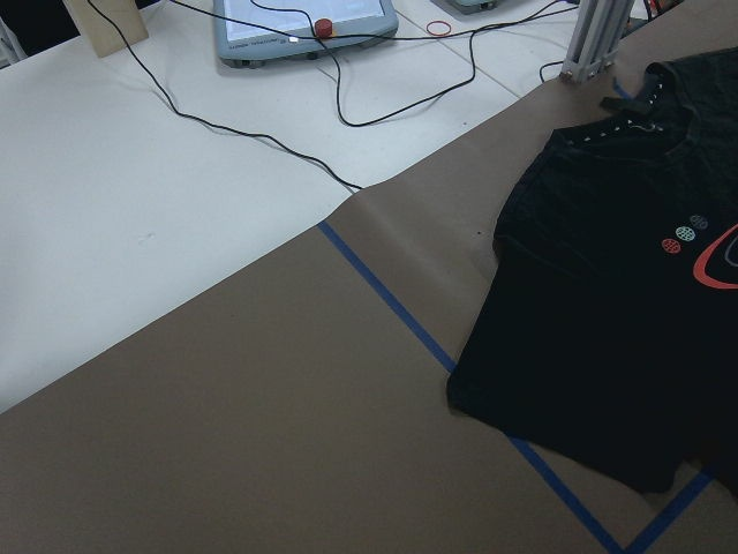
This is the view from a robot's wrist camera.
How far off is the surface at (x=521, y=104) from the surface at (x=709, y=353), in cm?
34.9cm

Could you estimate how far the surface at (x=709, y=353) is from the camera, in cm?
47.0cm

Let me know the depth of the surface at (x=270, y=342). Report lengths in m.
0.497m

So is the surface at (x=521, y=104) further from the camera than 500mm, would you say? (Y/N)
Y

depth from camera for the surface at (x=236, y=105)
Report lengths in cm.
83.0cm

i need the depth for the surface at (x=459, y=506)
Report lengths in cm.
41.5cm

